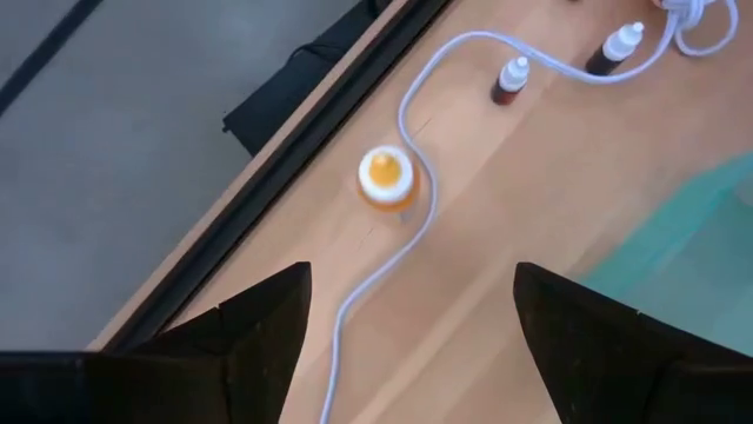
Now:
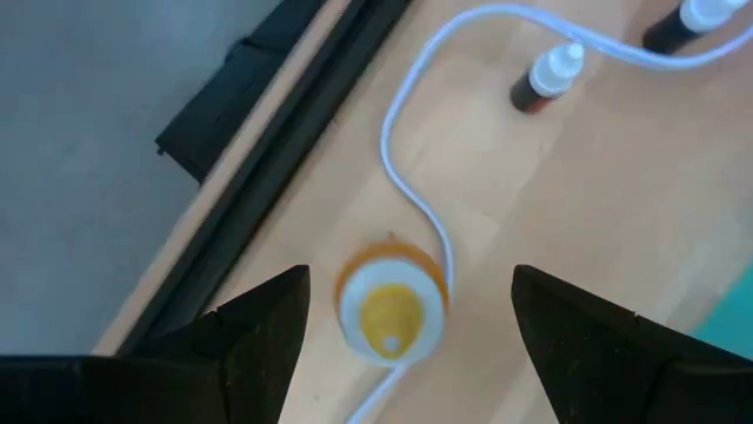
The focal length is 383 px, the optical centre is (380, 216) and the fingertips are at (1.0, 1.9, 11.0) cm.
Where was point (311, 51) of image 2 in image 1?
[356, 53]
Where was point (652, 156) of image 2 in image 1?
[583, 142]
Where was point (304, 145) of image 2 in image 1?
[347, 110]
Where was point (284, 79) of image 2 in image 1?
[335, 70]
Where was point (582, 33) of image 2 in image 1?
[538, 54]
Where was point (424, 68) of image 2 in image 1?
[432, 69]
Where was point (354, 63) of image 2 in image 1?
[385, 63]
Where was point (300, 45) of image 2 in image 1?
[349, 50]
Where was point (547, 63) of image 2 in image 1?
[507, 67]
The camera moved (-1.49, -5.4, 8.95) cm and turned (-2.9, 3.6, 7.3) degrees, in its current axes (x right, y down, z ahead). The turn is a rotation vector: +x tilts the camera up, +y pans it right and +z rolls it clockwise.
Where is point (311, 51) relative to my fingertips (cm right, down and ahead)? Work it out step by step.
In image 1: (356, 53)
Lens distortion: small, but the shift is too small to rely on once the turn is undone
Depth by eye ≈ 17.9 cm
Right of the camera = (x − centre x) × depth / focal length = (311 − 380) × 17.9 / 383 = -3.2 cm
Down from the camera = (y − centre y) × depth / focal length = (51 − 216) × 17.9 / 383 = -7.7 cm
From the fingertips = (right, down, depth) − fingertips = (-3.2, -7.7, 17.9) − (1.0, 1.9, 11.0) = (-4.2, -9.6, 6.9) cm
Between the fingers? no
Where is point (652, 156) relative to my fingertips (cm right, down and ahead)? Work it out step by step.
In image 1: (583, 142)
Lens distortion: small
Without the rotation = (583, 142) rotated by (2.9, -3.6, -7.3) degrees = (544, 101)
Shift in x = 544 − 652 = -108 px
Pixels from centre = 544 − 380 = 164 px
Depth = (focal length × move right − pixels from centre × move ahead) / shift = (383 × (-1.49) − 164 × 8.95) / (-108) = (-570.67 − 1467.8) / (-108) = -2038.47 / (-108) = 18.9 cm
Right of the camera ≈ 13.6 cm
Down from the camera ≈ -3.0 cm
From the fingertips = (right, down, depth) − fingertips = (13.6, -3.0, 18.9) − (1.0, 1.9, 11.0) = (12.6, -4.9, 7.9) cm
Between the fingers? no
